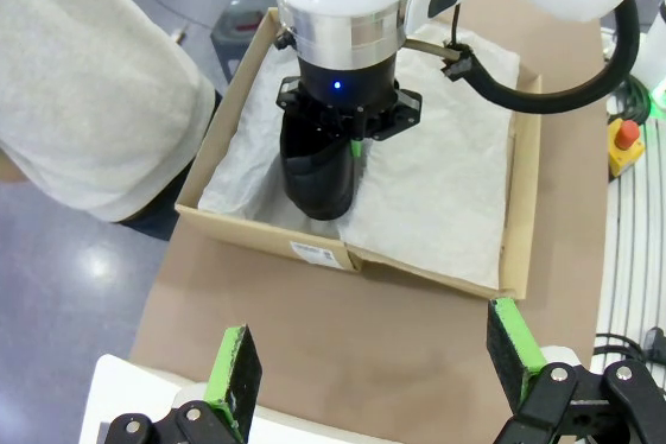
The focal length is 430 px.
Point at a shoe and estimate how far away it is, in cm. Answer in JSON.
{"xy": [317, 157], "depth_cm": 37.9}
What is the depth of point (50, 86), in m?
0.437
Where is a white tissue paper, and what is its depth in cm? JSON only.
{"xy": [427, 210], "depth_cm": 49.6}
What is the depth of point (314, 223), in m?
0.573
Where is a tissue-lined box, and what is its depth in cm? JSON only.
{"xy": [317, 249], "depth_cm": 47.8}
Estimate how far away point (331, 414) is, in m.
0.487
